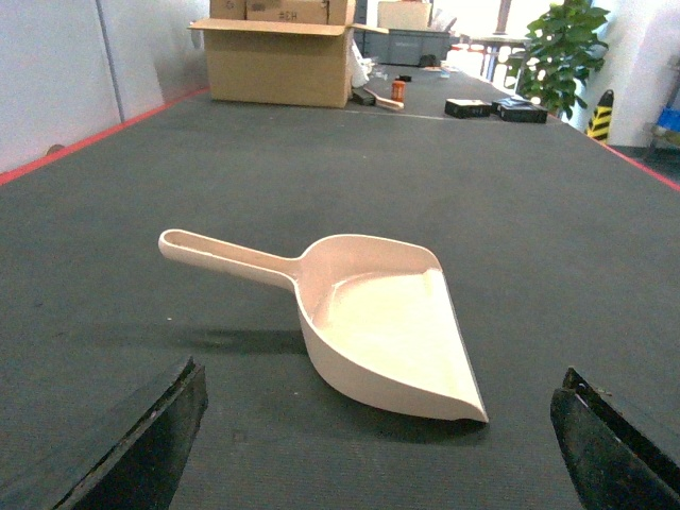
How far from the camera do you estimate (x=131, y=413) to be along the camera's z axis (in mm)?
79

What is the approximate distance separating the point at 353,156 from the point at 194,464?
78.5cm

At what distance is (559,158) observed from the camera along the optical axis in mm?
1041

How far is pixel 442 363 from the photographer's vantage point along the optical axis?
1.282 ft

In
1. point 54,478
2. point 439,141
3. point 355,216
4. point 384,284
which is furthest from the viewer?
point 439,141

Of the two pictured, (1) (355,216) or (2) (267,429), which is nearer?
(2) (267,429)

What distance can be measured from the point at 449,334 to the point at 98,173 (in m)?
0.729

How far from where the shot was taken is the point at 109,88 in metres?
1.104

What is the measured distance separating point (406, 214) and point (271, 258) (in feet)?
1.168

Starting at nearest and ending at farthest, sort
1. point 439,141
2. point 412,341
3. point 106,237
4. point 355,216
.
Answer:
point 412,341
point 106,237
point 355,216
point 439,141

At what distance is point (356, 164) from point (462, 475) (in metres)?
0.726

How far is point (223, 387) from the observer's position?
1.172 feet

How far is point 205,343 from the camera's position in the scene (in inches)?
15.92

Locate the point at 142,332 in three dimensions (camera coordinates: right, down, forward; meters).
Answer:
(-0.203, 0.067, 0.414)

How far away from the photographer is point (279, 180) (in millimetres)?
814

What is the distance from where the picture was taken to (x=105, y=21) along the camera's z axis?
41.64 inches

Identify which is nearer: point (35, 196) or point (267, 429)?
point (267, 429)

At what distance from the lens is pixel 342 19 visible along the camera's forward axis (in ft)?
4.405

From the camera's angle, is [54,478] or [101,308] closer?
[54,478]

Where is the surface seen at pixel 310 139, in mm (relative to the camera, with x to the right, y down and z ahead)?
(-102, -314, 1085)

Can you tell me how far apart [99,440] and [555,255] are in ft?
2.064

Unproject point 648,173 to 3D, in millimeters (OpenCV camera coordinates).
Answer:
(668, -201, 953)

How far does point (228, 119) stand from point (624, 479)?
4.306ft
